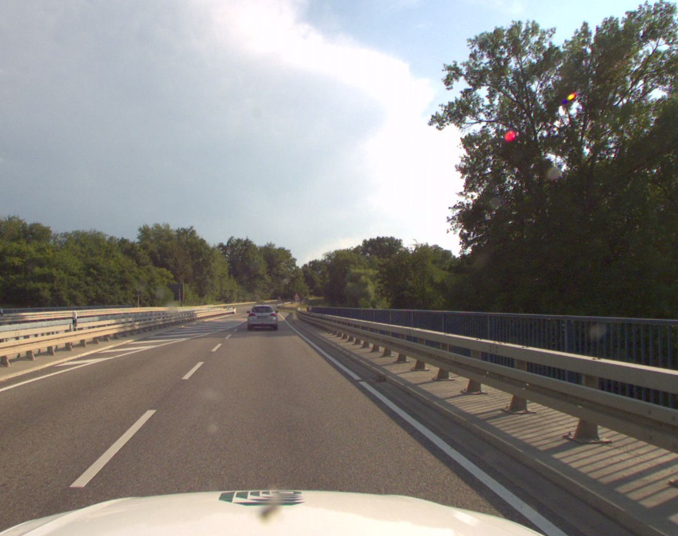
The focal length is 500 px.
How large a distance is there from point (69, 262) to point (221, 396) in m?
77.0

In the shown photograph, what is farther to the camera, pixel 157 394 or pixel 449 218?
pixel 449 218

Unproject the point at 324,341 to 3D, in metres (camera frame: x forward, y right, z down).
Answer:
(19.53, -0.73, 2.81)

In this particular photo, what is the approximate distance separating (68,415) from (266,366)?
6021 mm

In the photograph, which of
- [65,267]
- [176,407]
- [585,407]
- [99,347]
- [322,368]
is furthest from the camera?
[65,267]

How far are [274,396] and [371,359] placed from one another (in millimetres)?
4962

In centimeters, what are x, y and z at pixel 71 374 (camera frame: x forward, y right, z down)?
(1010, -590, 231)

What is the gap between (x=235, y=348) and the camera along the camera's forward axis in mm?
17133

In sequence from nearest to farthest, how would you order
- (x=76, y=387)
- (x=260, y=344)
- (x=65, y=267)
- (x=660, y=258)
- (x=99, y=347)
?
(x=76, y=387), (x=99, y=347), (x=260, y=344), (x=660, y=258), (x=65, y=267)

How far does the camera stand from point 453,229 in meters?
50.2

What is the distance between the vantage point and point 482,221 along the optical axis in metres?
51.8

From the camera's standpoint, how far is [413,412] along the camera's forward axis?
7057 mm

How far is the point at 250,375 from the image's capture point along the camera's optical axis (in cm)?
1041

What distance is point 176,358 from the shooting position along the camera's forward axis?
13755 mm

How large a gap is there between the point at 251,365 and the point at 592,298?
4567cm

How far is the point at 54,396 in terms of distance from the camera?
7.61 m

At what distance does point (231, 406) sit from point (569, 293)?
181 ft

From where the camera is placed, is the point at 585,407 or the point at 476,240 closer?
the point at 585,407

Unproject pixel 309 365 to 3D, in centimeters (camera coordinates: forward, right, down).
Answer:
(1244, -85, 239)

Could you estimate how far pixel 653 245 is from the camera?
166ft

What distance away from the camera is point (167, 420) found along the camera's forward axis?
619 centimetres

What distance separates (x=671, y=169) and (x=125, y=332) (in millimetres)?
53202

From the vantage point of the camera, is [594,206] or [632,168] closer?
[632,168]
